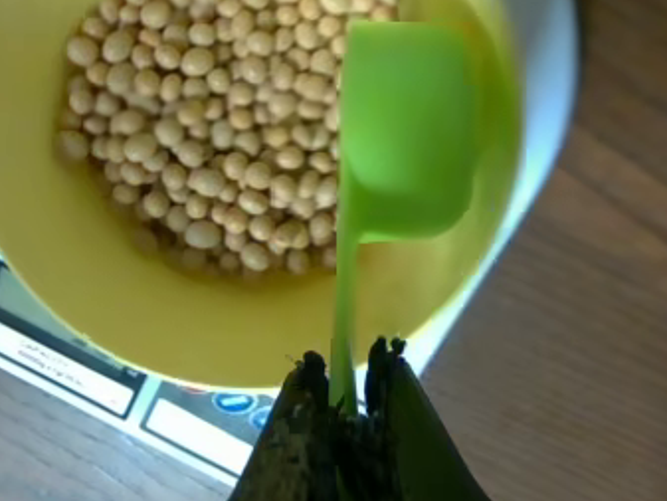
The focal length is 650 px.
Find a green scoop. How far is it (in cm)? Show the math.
Location: (406, 129)
Endpoints: (337, 216), (455, 220)
Apparent size = sqrt((455 - 337)^2 + (220 - 216)^2) = 118 px
True size: about 2.1 cm
Depth = focal length * true size / apparent size = 650 * 2.1 / 118 = 11.6 cm
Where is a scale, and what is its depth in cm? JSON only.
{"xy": [545, 12], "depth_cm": 16.0}
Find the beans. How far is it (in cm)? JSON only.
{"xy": [220, 111], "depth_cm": 16.2}
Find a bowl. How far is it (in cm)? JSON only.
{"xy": [2, 12], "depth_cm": 13.5}
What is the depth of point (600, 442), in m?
0.229
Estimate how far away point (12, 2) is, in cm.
13.6
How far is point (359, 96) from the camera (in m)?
0.113
